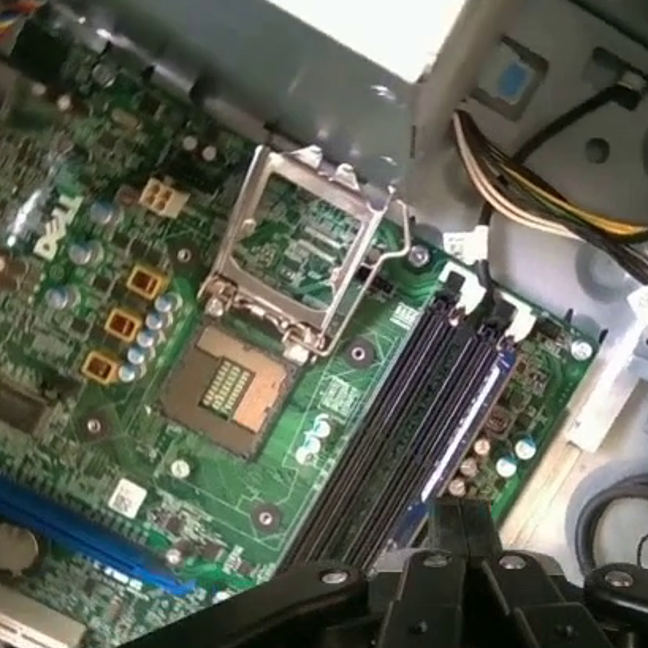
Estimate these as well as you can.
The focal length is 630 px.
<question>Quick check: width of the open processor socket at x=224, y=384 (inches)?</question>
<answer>Best guess: 1.6 inches.</answer>
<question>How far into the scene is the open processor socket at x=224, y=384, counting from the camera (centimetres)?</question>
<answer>Roughly 24.0 centimetres from the viewpoint.</answer>
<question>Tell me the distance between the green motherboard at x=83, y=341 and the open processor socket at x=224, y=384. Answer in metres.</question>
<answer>Roughly 0.056 metres.</answer>
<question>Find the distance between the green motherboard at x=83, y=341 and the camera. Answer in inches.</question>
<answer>About 9.3 inches from the camera.</answer>
